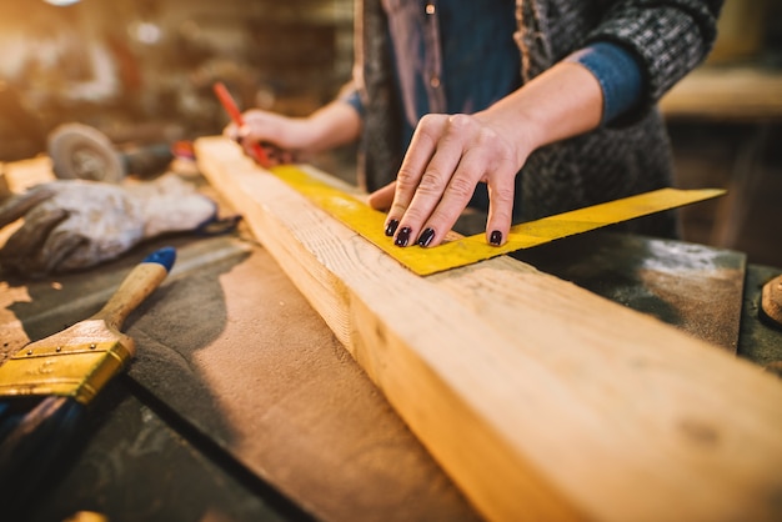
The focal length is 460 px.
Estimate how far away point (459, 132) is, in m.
0.32
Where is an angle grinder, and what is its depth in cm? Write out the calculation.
Location: (101, 155)
Edges: (48, 149), (168, 164)
Apparent size = sqrt((168 - 48)^2 + (164 - 149)^2) = 121 px
True size: about 15.6 cm
Depth = focal length * true size / apparent size = 460 * 15.6 / 121 = 59.3 cm
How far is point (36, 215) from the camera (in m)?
0.38
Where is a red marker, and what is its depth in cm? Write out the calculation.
Location: (239, 120)
Edges: (216, 83), (267, 167)
Apparent size = sqrt((267 - 216)^2 + (167 - 83)^2) = 98 px
True size: about 12.5 cm
Depth = focal length * true size / apparent size = 460 * 12.5 / 98 = 58.7 cm
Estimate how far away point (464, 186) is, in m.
0.31
